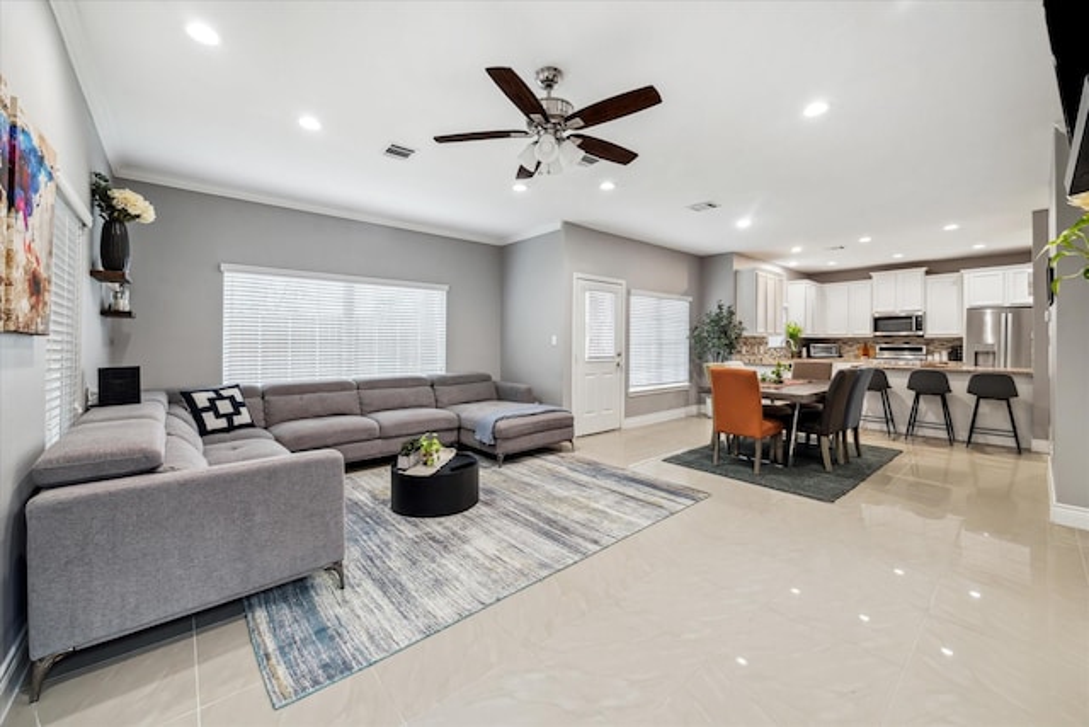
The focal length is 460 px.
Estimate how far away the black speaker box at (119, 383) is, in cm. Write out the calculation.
Endpoints: (97, 386), (141, 386)
Actual size ≈ 31.3 cm
Size in the image = 141 − 97 = 44 px
Distance from the camera = focal length × actual size ÷ size in the image = 460 × 31.3 ÷ 44 = 327.2 cm
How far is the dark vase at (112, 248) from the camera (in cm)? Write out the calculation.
Endpoints: (114, 219), (114, 271)
Actual size ≈ 36.5 cm
Size in the image = 271 − 219 = 52 px
Distance from the camera = focal length × actual size ÷ size in the image = 460 × 36.5 ÷ 52 = 322.9 cm
